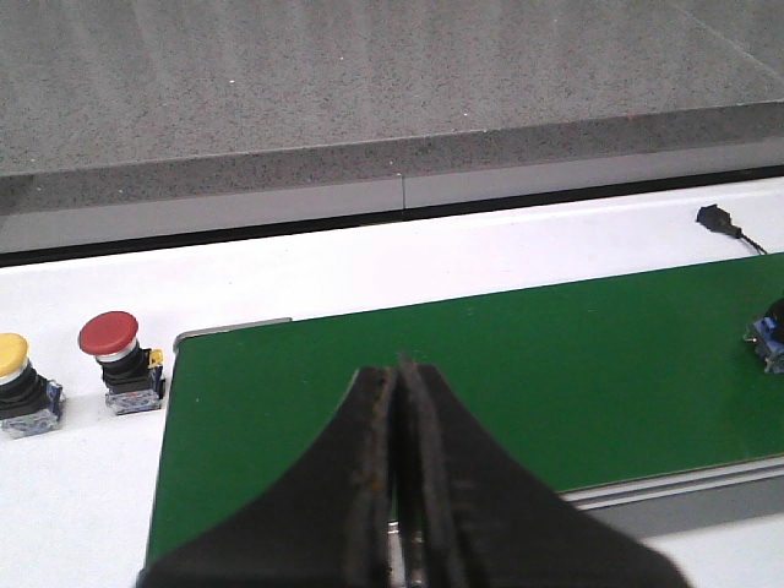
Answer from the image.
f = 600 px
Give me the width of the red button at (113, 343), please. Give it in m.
0.037 meters
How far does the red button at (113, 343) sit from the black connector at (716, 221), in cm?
52.0 centimeters
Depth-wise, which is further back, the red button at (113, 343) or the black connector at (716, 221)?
The black connector
